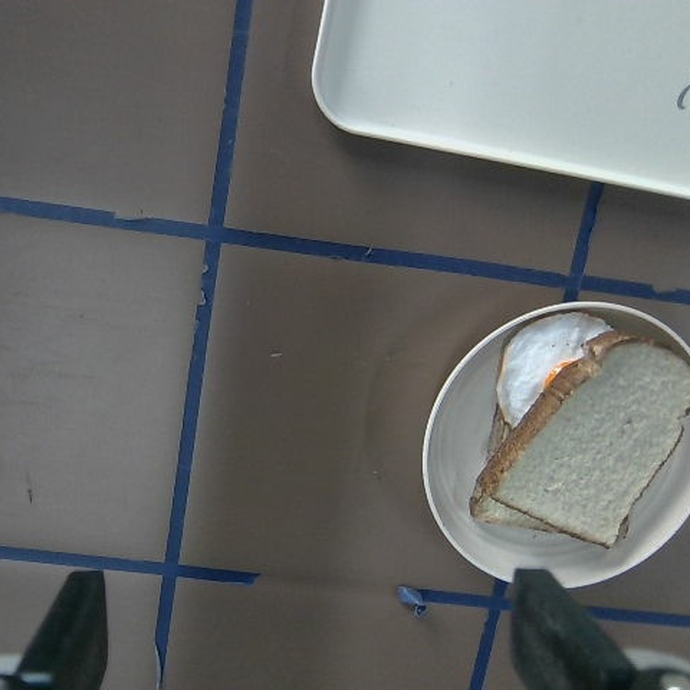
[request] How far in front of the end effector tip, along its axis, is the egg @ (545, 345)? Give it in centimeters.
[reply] About 26.9 centimeters, forward only.
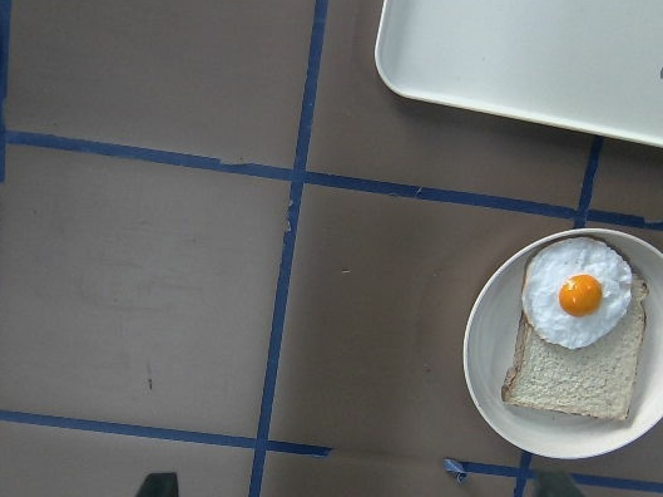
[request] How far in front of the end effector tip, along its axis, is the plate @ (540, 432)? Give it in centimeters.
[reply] About 33.9 centimeters, forward only.
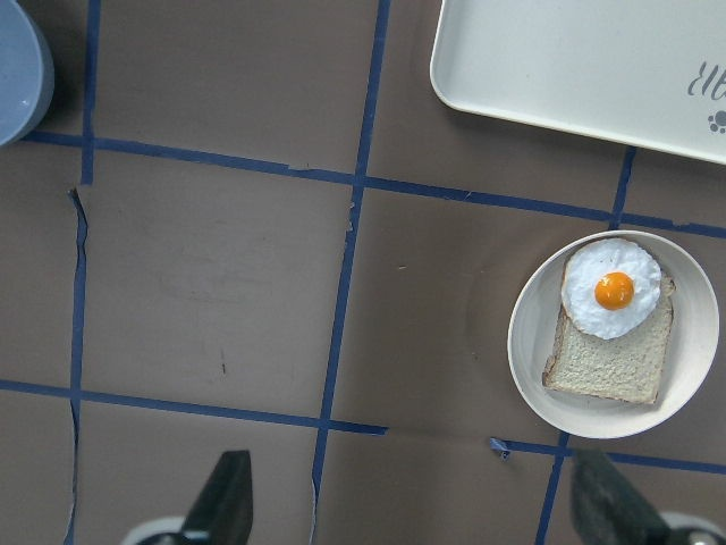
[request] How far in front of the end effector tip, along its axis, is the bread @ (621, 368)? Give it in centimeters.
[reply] About 32.9 centimeters, forward only.
